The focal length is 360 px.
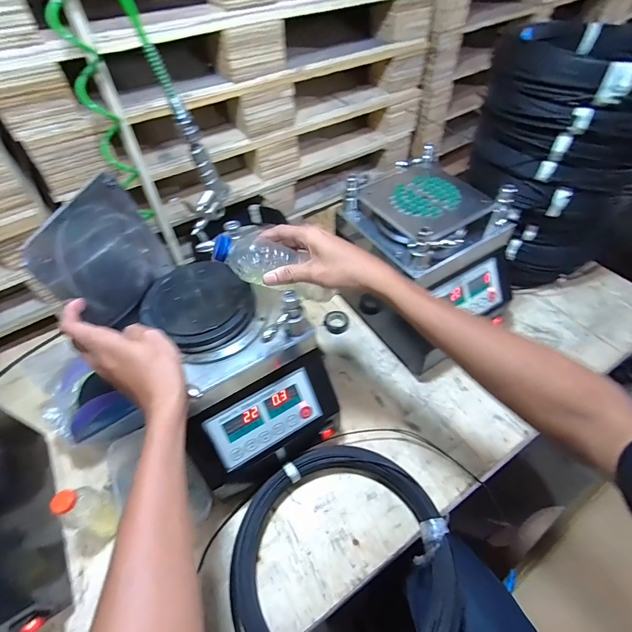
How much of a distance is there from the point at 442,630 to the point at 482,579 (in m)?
0.16

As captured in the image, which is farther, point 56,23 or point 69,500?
point 56,23

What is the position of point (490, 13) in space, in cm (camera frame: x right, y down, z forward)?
(58.6, -101.4, 119.8)

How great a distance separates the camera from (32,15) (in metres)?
0.58

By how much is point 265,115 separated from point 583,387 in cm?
86.7

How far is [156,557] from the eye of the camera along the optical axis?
0.25 meters

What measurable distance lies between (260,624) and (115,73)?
3.157 ft

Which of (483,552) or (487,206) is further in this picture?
(483,552)

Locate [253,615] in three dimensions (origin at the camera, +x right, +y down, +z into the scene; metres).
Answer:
(-0.082, 0.390, 0.464)

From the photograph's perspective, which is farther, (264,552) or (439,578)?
(264,552)

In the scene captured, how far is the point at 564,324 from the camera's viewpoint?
75.4cm

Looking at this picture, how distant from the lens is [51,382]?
23.95 inches

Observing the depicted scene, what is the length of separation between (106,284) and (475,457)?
0.62 m

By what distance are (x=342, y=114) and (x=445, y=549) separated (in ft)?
3.40

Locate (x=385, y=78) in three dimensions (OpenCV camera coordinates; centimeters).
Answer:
(19.9, -68.6, 103.0)

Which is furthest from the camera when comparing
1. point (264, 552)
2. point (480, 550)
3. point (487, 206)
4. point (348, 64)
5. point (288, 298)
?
point (480, 550)

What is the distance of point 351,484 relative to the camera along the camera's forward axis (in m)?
0.58

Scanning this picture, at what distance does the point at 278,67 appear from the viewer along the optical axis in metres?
0.82

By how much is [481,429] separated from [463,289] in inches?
9.87

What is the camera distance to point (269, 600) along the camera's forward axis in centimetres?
49.3

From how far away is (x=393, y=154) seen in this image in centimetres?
121.8

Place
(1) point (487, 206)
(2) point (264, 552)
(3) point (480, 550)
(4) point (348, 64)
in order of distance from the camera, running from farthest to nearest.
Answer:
(3) point (480, 550), (4) point (348, 64), (1) point (487, 206), (2) point (264, 552)

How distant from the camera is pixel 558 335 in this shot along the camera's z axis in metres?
0.74
